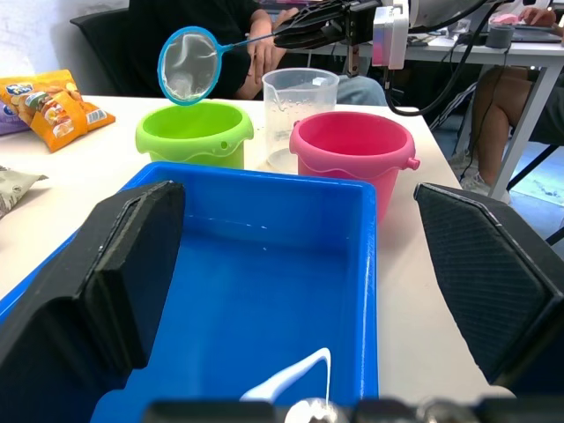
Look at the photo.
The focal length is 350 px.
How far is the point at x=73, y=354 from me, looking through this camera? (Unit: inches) Relative to the camera, the point at x=73, y=354 sits at a depth of 2.2 inches.
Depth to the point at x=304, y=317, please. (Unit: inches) The image puts the point at x=304, y=317 at a depth of 10.1 inches.
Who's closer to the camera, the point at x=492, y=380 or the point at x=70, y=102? Of the point at x=492, y=380 and the point at x=70, y=102, nearest the camera position is the point at x=492, y=380.
